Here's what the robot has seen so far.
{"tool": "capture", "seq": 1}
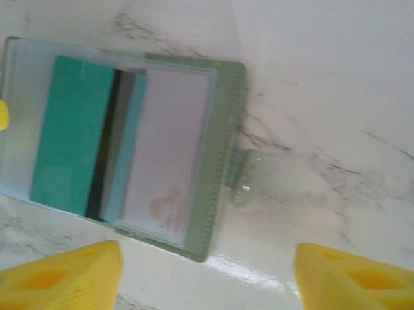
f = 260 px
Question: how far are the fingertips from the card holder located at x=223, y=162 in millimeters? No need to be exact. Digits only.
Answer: 48

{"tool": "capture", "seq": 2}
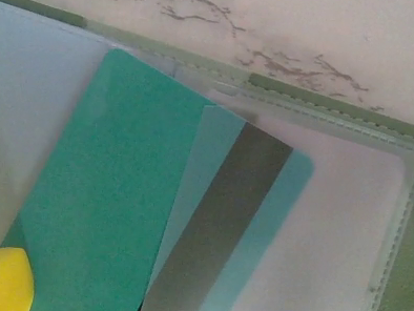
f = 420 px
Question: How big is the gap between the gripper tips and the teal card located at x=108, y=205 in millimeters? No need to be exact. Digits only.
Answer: 33

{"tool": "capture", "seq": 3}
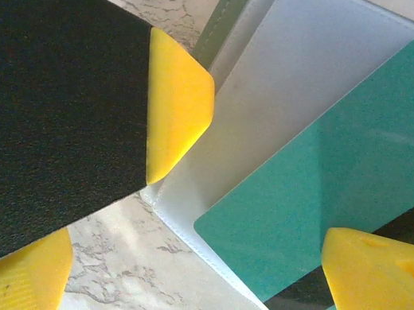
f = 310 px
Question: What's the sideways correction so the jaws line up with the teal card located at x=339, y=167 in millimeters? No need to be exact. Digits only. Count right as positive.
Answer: 40

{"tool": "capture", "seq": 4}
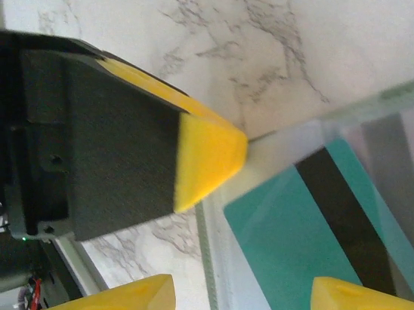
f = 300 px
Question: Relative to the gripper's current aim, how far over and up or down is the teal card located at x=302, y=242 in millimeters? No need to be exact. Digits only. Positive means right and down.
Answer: (22, -2)

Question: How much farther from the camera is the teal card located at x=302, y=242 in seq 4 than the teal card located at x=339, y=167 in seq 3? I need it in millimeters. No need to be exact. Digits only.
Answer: 22

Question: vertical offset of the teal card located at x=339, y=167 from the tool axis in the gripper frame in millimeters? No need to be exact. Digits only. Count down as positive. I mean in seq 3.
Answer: -23

